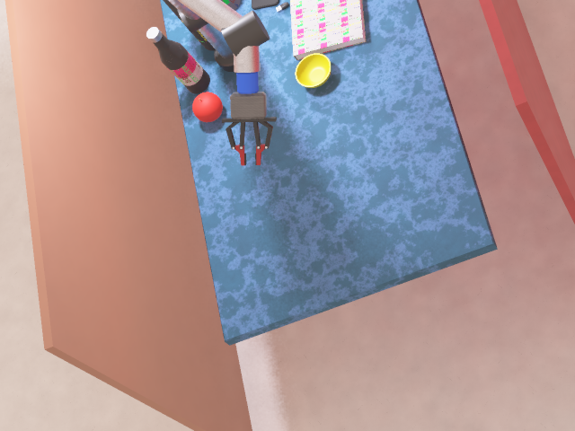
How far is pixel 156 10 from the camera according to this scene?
12.920ft

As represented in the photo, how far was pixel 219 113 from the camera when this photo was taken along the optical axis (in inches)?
112.96

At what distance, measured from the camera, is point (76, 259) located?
2741 mm

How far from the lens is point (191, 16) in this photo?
107.60 inches

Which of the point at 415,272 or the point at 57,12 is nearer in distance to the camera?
the point at 415,272

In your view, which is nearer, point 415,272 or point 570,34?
point 415,272

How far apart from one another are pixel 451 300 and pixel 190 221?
0.764m

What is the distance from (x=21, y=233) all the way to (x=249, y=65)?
5.915ft

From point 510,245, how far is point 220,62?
944 mm

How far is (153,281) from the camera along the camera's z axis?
3.105m

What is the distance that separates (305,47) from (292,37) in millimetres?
47

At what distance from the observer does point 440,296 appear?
3324 millimetres

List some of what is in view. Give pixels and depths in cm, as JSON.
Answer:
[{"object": "bottle", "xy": [180, 62], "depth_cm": 283.4}]

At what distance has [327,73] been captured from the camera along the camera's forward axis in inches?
111.05

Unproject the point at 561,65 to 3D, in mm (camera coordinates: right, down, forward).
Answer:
(752, -411, 3453)

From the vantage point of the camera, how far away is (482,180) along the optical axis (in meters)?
3.409

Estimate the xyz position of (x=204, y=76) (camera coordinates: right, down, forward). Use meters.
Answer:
(-0.193, -0.323, 2.923)

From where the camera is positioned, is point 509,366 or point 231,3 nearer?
point 231,3
